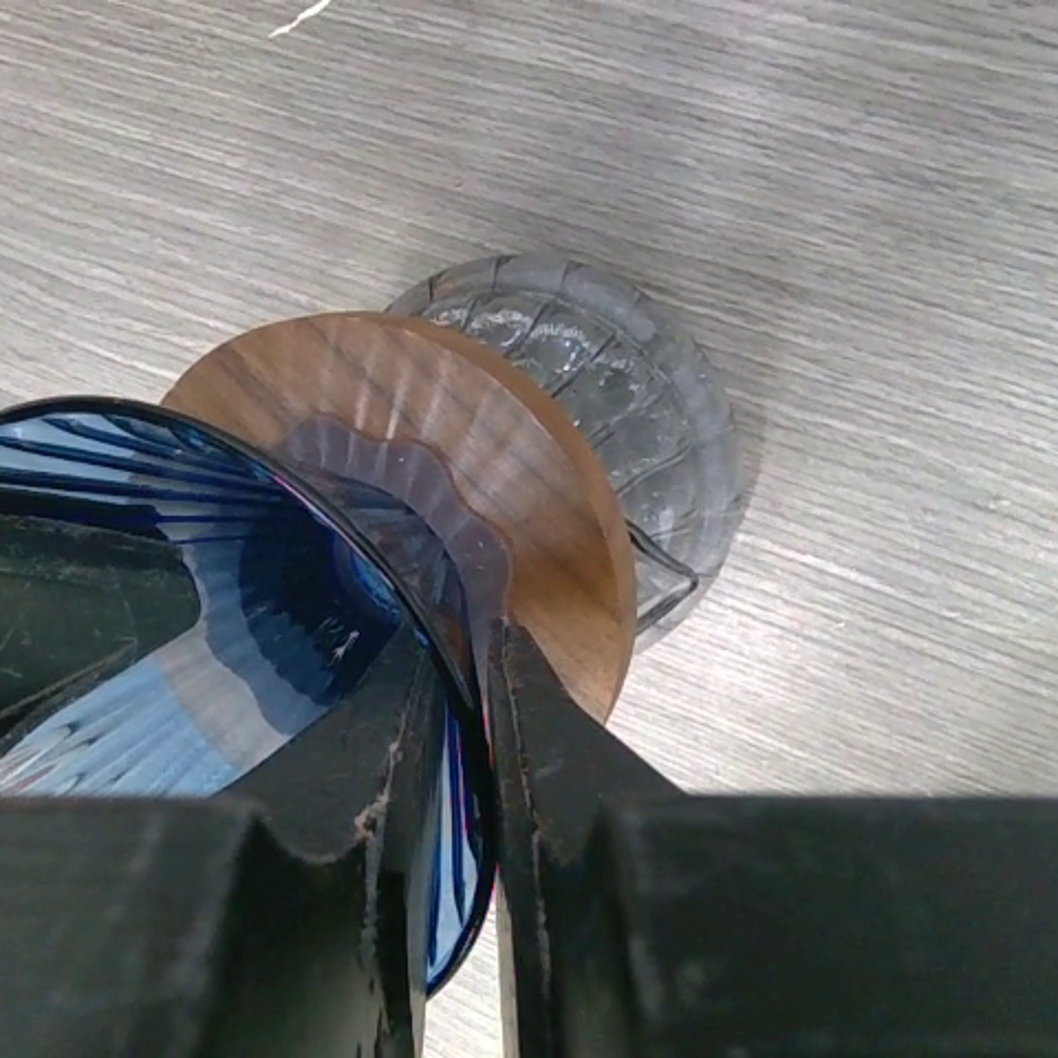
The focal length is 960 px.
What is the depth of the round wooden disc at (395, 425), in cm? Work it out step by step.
True span ≈ 7.7 cm
Edge pixels: (261, 328), (634, 599)
Span in pixels = √((634 - 261)² + (599 - 328)²) = 461 px
Depth = focal length · true span / span in pixels = 960 · 7.7 / 461 = 16.0 cm
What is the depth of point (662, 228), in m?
0.23
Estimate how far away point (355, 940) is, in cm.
6.2
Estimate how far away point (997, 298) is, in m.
0.21
